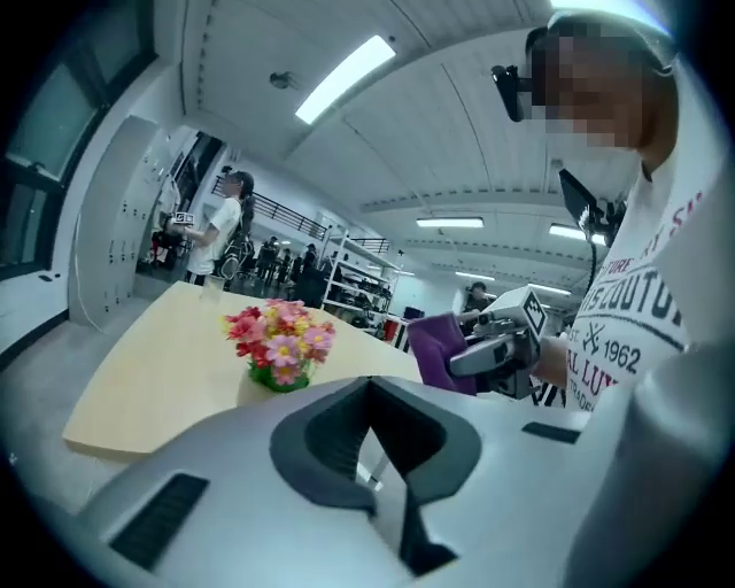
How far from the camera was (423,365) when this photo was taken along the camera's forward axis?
0.203 metres

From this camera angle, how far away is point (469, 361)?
18.1 cm

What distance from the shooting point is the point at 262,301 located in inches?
38.13

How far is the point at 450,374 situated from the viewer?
0.190 metres

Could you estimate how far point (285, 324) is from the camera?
272mm

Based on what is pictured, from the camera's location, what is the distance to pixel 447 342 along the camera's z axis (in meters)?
0.209

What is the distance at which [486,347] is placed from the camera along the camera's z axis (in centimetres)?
18.2

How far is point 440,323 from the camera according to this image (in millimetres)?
216
